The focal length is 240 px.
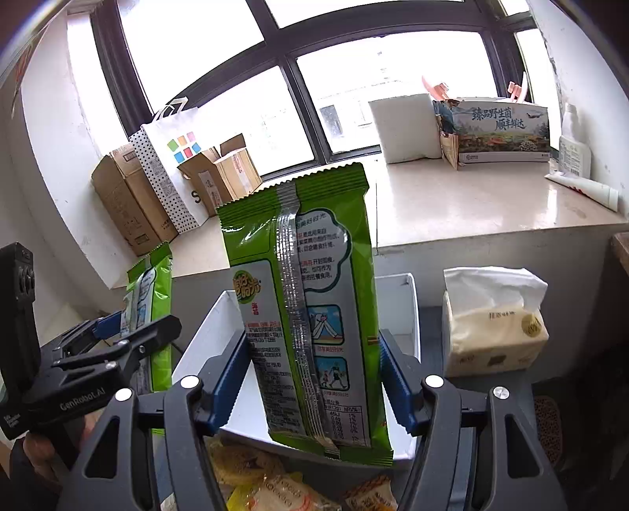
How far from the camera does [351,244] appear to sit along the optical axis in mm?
87

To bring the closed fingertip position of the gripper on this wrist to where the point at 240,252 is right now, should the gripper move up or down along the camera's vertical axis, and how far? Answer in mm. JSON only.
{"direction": "up", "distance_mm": 45}

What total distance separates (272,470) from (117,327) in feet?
0.76

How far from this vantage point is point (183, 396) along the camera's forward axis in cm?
6.2

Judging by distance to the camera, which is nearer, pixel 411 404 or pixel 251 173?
pixel 411 404

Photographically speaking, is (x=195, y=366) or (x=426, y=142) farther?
(x=426, y=142)

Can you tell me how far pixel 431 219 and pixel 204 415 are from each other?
0.36m

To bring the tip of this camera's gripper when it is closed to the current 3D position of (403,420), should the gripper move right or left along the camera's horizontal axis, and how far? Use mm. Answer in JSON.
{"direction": "right", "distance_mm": 30}

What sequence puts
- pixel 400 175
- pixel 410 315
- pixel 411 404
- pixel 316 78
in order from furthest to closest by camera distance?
pixel 316 78
pixel 400 175
pixel 410 315
pixel 411 404

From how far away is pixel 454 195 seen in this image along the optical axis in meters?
0.36

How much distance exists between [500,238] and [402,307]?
0.17 m

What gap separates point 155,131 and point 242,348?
782 millimetres

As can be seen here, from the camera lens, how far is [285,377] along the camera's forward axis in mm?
103

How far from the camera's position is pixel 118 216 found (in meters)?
0.67

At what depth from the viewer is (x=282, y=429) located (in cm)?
10.6

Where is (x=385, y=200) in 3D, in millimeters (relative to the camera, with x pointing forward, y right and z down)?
(421, 139, -133)

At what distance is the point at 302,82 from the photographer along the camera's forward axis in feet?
2.01

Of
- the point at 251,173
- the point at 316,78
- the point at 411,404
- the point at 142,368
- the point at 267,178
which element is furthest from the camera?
the point at 267,178

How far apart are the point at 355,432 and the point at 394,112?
0.63 m

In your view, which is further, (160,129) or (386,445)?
(160,129)

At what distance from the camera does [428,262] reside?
0.31 meters

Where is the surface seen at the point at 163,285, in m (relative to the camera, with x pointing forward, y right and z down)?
(0.164, -0.114, 0.011)

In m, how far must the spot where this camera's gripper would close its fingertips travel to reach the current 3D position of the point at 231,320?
0.29

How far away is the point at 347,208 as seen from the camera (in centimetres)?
8.8

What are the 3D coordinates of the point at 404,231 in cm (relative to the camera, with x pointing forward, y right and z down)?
(32.5, 13.5, -5.8)

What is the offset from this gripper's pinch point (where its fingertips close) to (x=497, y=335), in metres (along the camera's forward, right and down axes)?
(0.073, 0.207, 0.034)

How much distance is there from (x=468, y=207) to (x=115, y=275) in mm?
1068
